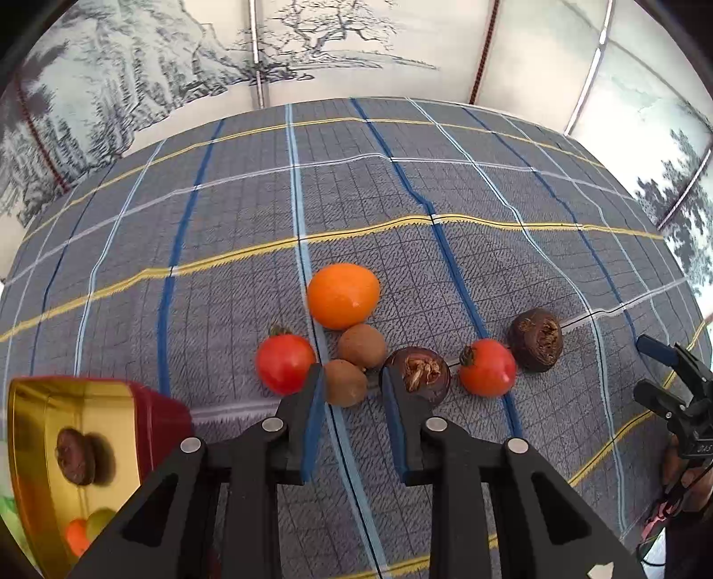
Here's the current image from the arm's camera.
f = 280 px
Planning a pinch grasp on the small brown round fruit at column 362, row 344: how wide is it in centimeters?
2.5
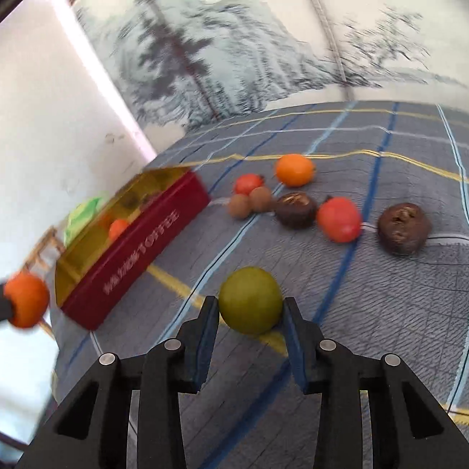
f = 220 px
Planning a pinch grasp on the green fruit at column 250, row 295: how wide is it in centimeters?
3.4
